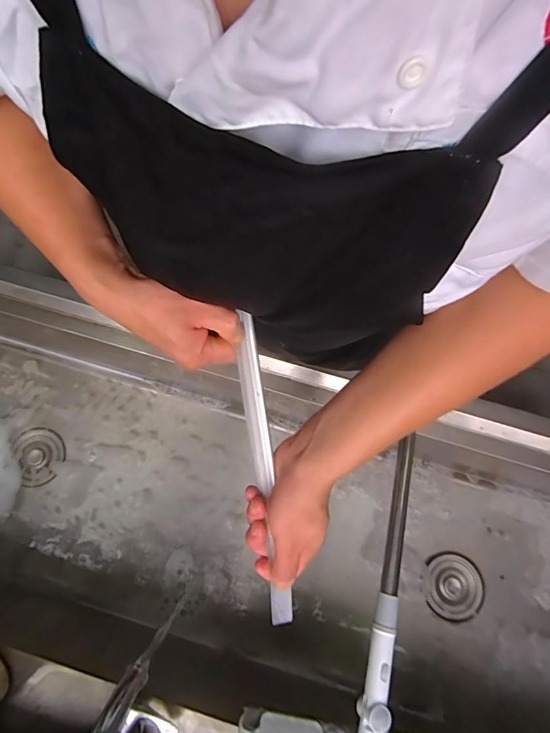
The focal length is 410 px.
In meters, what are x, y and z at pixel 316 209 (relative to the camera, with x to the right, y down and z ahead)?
(0.022, -0.083, 0.217)

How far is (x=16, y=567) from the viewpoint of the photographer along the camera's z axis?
28.63 inches

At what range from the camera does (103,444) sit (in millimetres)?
788

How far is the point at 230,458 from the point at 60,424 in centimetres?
33.3

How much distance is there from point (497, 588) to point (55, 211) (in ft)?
2.876

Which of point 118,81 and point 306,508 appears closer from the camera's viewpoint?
point 118,81

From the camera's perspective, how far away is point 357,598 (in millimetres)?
730

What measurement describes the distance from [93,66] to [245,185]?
3.31 inches

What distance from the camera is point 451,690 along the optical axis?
0.690 metres

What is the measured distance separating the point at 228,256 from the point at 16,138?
0.691 feet

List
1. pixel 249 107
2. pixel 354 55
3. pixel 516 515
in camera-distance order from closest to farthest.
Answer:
pixel 354 55 → pixel 249 107 → pixel 516 515

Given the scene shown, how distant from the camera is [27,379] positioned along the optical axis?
2.636ft

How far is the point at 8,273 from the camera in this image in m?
0.629

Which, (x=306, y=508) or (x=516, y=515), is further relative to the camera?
(x=516, y=515)

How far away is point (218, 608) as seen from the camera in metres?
0.718

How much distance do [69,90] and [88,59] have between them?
23 millimetres

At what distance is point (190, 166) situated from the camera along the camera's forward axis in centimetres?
20.9

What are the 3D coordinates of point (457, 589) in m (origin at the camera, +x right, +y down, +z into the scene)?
(0.324, 0.396, 0.745)

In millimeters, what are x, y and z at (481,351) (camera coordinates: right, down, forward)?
(162, -12, 327)

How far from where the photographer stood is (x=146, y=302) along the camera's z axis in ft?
1.119

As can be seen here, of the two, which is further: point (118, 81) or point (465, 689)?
point (465, 689)

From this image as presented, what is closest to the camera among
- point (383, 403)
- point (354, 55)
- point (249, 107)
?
point (354, 55)

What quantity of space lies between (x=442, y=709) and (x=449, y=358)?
0.668 meters
